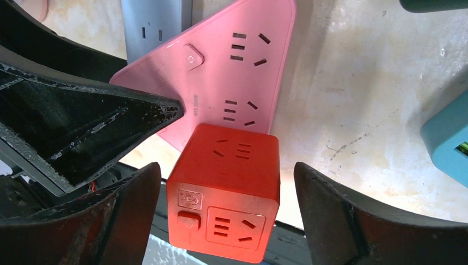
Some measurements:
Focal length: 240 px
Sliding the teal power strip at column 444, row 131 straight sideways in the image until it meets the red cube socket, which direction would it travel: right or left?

left

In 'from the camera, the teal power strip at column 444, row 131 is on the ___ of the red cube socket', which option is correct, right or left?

right

